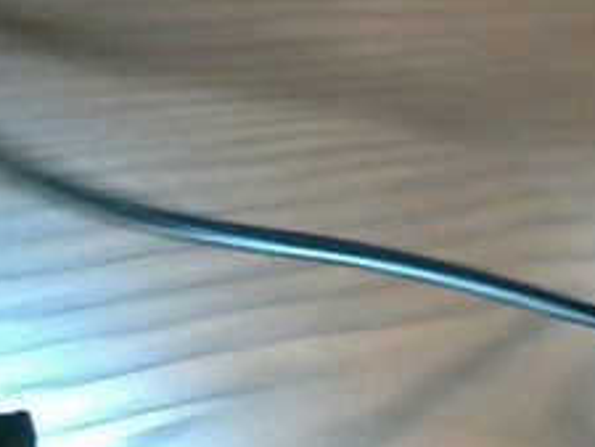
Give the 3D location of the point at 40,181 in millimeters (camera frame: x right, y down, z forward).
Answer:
(-49, -8, 169)

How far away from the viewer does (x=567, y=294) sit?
0.25 meters

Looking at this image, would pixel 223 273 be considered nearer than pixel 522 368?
Yes

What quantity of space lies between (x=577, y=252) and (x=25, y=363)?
0.15 meters

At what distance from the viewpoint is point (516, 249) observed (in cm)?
23.5

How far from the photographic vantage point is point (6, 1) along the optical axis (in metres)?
0.16

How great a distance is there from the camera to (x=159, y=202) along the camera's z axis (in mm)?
181

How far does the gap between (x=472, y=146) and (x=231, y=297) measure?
0.240 ft

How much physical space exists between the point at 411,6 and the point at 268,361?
0.294 ft

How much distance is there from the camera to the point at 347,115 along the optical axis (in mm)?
198

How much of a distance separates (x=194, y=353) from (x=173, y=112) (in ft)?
0.18

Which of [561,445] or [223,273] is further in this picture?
[561,445]

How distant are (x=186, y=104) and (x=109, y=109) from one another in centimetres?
1.6

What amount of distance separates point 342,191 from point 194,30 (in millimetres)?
52

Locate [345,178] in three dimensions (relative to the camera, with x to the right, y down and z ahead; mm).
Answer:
(12, -11, 202)

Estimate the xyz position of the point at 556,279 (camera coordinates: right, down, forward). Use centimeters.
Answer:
(7.5, 1.6, 24.6)

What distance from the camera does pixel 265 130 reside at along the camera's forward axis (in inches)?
7.43

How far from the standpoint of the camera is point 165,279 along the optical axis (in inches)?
7.32

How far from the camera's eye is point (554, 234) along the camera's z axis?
24.1cm

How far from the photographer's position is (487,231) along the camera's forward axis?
0.23 metres
